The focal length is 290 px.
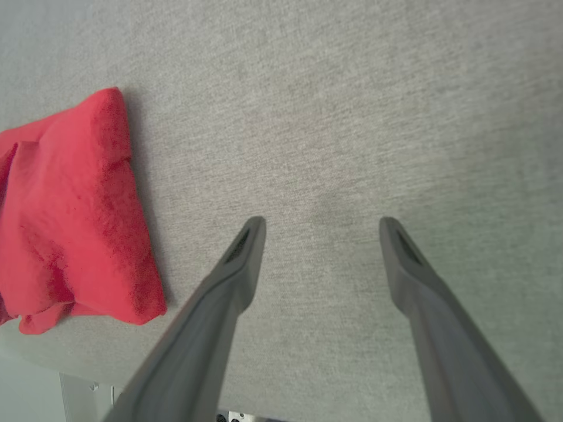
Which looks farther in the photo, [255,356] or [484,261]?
[255,356]

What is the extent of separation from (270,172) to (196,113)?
58 mm

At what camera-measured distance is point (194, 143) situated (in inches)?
6.54

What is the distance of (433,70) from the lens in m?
0.104

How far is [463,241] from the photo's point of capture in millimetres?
105

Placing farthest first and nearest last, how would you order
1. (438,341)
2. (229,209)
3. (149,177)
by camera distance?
(149,177), (229,209), (438,341)

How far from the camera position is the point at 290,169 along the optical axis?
138mm

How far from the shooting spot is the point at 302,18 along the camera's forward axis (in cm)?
12.9

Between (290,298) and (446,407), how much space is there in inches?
3.90

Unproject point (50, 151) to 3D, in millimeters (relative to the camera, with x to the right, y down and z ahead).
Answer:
(-142, -37, 187)

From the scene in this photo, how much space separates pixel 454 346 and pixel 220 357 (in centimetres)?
5.3

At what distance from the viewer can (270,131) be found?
0.465ft

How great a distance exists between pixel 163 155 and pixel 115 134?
0.029m

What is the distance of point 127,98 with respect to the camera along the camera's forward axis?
19.4cm

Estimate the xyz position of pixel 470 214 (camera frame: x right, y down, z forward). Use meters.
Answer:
(0.074, 0.001, 0.103)

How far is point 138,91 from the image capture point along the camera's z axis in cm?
18.8

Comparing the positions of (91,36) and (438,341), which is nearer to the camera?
(438,341)

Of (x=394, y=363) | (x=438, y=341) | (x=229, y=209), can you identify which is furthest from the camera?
(x=229, y=209)

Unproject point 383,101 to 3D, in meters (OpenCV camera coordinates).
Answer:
(0.043, -0.046, 0.114)

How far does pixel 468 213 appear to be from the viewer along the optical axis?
0.104 metres

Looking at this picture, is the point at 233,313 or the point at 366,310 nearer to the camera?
the point at 233,313

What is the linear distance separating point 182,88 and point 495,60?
0.155m

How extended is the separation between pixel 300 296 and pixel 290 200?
49mm
